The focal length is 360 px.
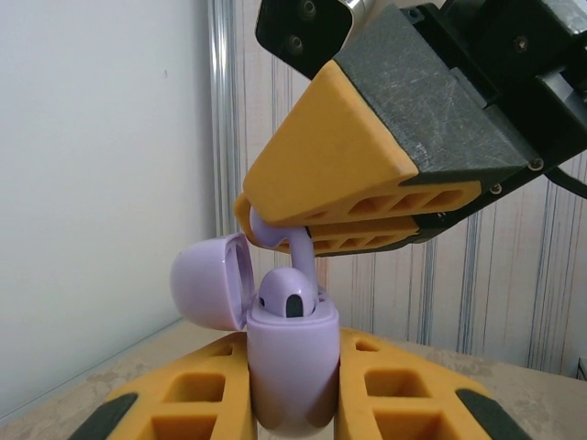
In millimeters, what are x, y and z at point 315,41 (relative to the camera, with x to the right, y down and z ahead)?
(11, -75, 152)

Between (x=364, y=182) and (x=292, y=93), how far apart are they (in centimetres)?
74.1

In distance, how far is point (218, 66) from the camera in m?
0.829

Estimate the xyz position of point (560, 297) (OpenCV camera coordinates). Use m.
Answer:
(0.460, 0.135, 0.600)

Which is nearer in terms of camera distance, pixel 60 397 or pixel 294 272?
pixel 294 272

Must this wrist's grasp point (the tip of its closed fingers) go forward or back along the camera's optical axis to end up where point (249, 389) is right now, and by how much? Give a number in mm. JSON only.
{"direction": "back", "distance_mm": 17}

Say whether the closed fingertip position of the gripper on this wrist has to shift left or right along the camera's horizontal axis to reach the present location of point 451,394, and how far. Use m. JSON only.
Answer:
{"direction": "right", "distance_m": 0.029}

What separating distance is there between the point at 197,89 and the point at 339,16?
78.3 cm

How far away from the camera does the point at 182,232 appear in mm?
860

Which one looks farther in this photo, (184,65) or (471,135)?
(184,65)

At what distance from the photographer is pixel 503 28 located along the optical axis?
10.3 centimetres

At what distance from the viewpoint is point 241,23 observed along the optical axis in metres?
0.801

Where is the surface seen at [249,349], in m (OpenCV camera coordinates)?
(-0.009, 0.029, 0.077)

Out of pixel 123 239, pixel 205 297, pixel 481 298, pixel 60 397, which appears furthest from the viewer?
pixel 123 239

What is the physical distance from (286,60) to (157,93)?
0.681 m

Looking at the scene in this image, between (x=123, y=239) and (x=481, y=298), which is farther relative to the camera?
(x=123, y=239)

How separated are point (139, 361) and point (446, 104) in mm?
656

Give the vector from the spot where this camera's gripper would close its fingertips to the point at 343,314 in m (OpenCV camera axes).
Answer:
(0.118, 0.181, 0.699)

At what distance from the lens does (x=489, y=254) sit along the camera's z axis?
0.641m

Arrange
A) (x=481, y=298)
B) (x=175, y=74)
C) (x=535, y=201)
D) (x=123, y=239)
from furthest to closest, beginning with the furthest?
(x=175, y=74), (x=123, y=239), (x=481, y=298), (x=535, y=201)

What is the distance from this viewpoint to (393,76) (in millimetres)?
88

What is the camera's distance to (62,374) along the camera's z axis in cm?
62.9

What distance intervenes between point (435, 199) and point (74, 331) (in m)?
0.724

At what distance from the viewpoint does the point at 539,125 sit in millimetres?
100

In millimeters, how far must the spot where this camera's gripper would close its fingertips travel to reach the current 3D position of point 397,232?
57

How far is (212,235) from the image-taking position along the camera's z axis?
3.109ft

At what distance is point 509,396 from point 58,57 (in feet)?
2.834
